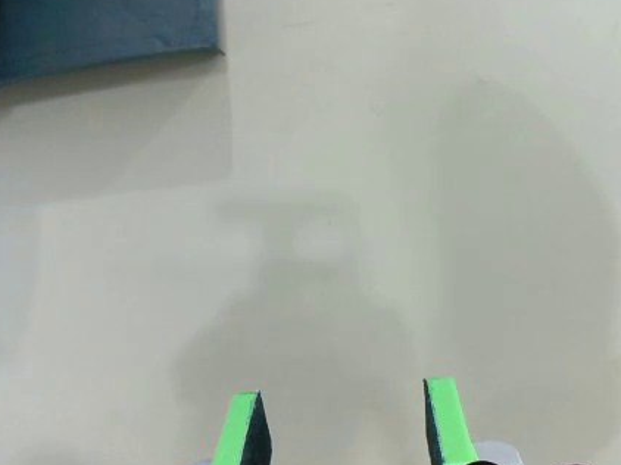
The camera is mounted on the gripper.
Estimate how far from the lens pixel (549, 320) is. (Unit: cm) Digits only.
35.2

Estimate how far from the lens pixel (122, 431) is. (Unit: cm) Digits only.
31.9

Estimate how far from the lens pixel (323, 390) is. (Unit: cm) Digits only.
33.4

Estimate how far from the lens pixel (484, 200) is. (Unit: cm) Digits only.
35.1

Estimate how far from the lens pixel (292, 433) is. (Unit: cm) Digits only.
33.0

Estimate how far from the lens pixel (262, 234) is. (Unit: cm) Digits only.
33.4

